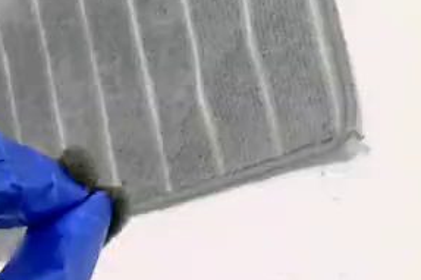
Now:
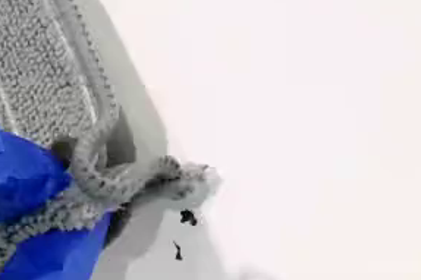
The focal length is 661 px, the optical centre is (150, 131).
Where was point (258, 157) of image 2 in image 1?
[390, 133]
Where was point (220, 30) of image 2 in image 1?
[388, 51]
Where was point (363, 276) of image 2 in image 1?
out of view
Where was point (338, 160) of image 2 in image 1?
out of view
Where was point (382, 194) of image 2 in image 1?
out of view
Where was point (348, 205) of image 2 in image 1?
out of view
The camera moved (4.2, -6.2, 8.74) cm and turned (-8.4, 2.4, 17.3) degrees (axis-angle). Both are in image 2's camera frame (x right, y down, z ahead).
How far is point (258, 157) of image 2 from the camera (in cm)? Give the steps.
Same point in image 1: (390, 133)
Lens distortion: small
Corrected for the turn = (390, 133) rotated by (8.4, -2.4, -17.3) degrees = (339, -31)
Shift in y = -31 − 157 = -188 px
Pixels from centre = -31 − 131 = -162 px
Depth = (focal length × move down − pixels from centre × move ahead) ÷ shift = (661 × (-6.2) − (-162) × 8.74) ÷ (-188) = (-4098.2 − (-1415.88)) ÷ (-188) = -2682.32 ÷ (-188) = 14.3 cm
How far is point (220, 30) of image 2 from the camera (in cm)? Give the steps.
Same point in image 1: (388, 51)
Lens distortion: small
Corrected for the turn = (388, 51) rotated by (8.4, -2.4, -17.3) degrees = (316, -112)
Shift in y = -112 − 30 = -142 px
Pixels from centre = -112 − 131 = -243 px
Depth = (focal length × move down − pixels from centre × move ahead) ÷ shift = (661 × (-6.2) − (-243) × 8.74) ÷ (-142) = (-4098.2 − (-2123.82)) ÷ (-142) = -1974.38 ÷ (-142) = 13.9 cm
